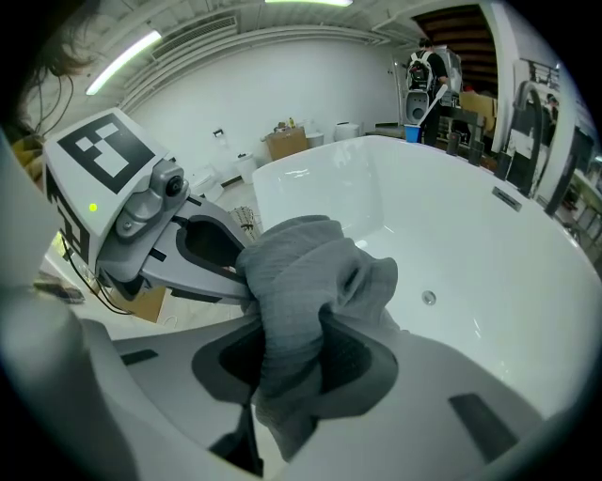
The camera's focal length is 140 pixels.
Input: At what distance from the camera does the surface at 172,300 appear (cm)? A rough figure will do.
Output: 92 centimetres
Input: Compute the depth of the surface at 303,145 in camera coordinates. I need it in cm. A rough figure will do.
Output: 202 centimetres
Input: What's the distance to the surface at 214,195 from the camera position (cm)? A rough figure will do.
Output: 225 centimetres
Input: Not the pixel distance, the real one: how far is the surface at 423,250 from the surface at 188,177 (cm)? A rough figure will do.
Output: 361 centimetres
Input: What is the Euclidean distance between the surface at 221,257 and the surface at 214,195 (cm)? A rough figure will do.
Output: 266 centimetres
